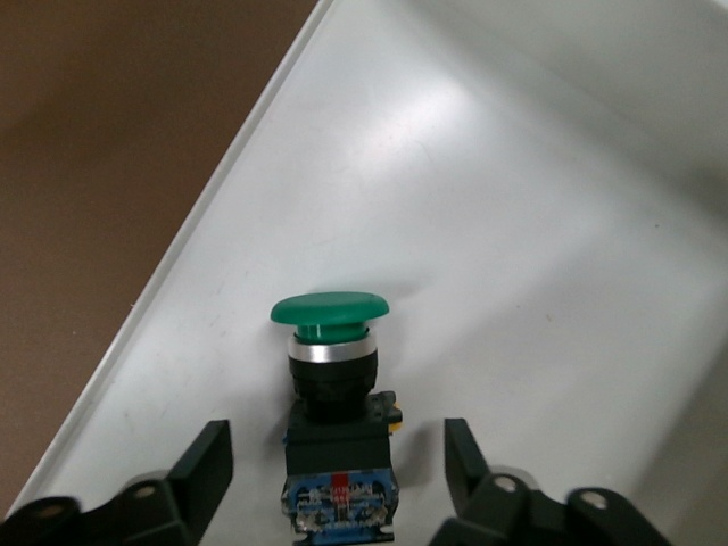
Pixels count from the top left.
To land the fingertips on the green button, translate the gripper 0.1cm left, 5.0cm up and 2.6cm back.
